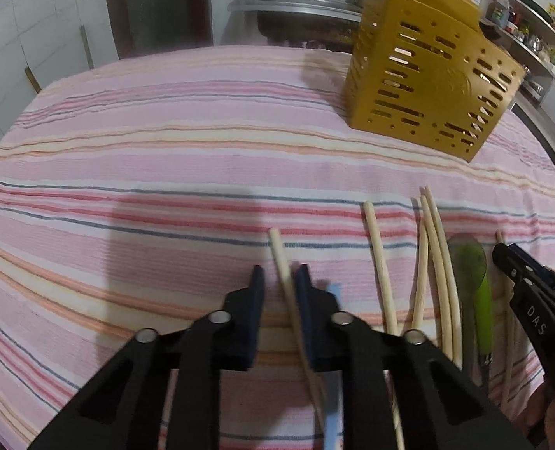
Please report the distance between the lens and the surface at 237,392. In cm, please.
9.3cm
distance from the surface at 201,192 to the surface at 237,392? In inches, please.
4.6in
